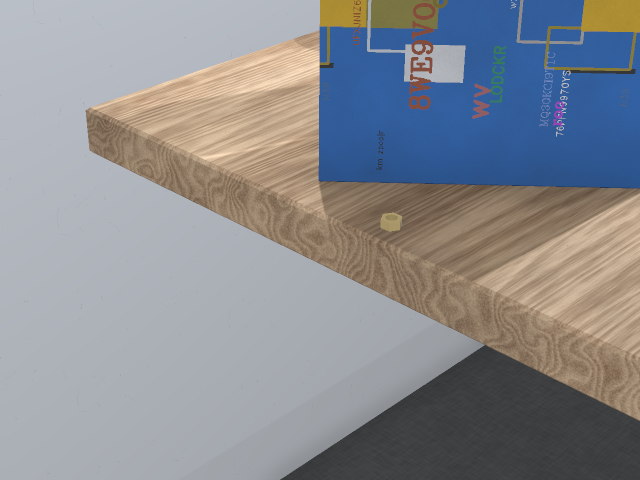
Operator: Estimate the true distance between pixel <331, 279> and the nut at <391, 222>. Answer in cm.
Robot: around 81.8 cm
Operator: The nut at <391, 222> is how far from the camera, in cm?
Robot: around 58.1 cm
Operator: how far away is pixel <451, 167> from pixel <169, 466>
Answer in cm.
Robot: around 76.8 cm
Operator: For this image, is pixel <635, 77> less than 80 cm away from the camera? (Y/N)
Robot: Y
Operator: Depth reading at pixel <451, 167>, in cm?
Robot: around 62.4 cm
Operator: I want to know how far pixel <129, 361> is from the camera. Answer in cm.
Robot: around 119.8 cm
